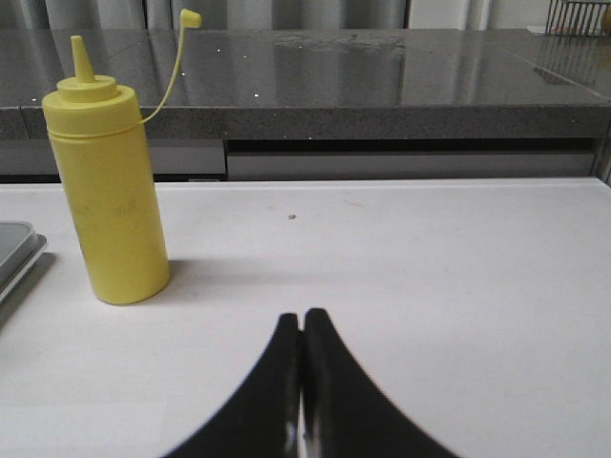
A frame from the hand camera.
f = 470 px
What lateral offset separates the bottle near (x=108, y=196) from the gripper's fingertips? Give it in millimetres. Answer: 141 to the left
Estimate depth: the bottle near (x=108, y=196). Give it in millimetres. Answer: 332
